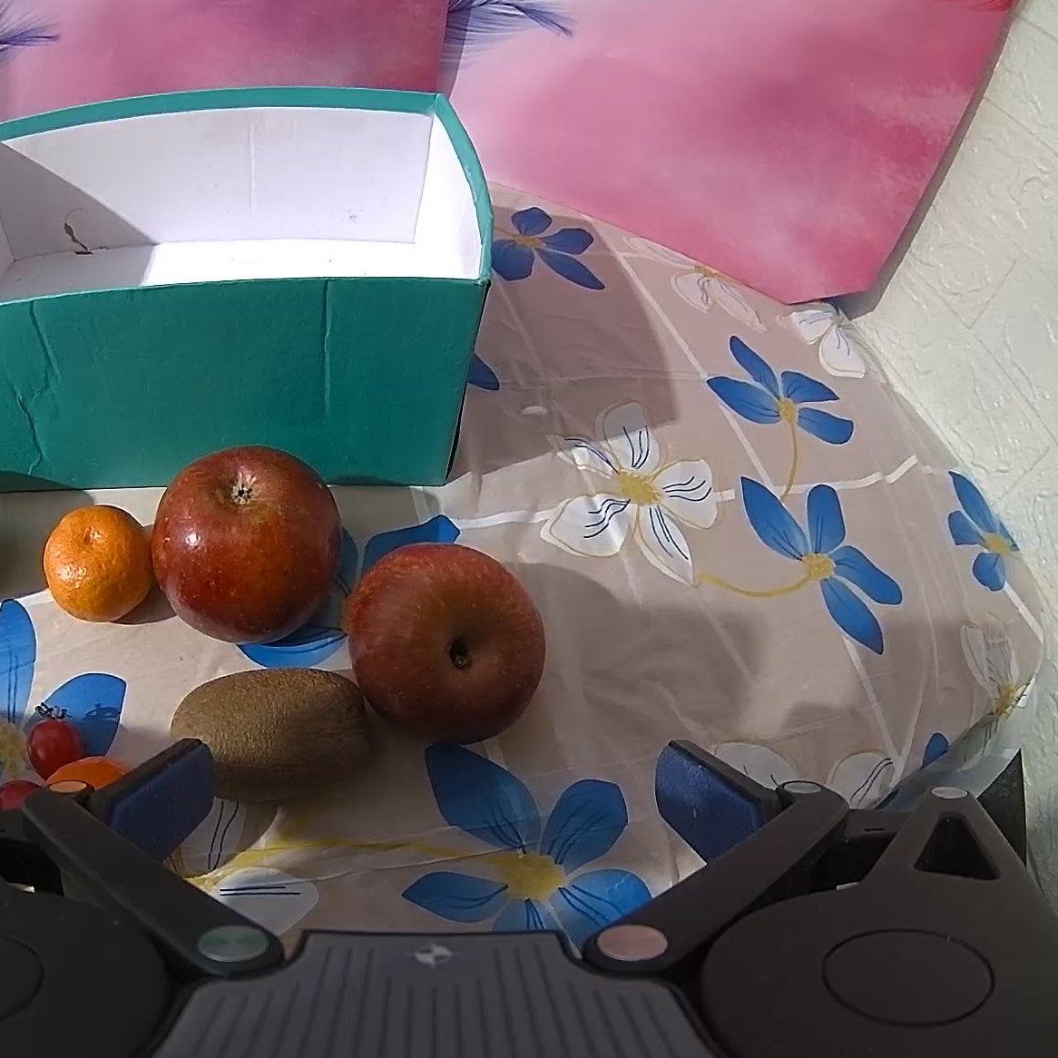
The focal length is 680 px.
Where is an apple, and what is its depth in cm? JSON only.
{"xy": [447, 643], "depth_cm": 20.6}
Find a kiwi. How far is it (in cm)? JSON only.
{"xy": [272, 720], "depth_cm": 20.2}
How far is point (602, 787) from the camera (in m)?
0.236
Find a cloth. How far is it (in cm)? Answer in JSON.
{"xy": [742, 534], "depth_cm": 30.7}
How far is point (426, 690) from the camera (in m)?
0.206
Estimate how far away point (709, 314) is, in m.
0.403
